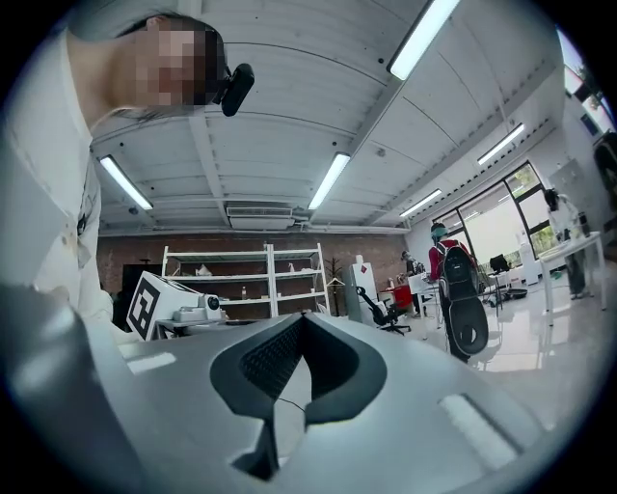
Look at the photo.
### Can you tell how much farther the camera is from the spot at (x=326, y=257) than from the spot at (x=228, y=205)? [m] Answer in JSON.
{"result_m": 1.22}

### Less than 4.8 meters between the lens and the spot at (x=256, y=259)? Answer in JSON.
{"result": true}

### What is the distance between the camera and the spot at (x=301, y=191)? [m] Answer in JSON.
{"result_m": 2.72}

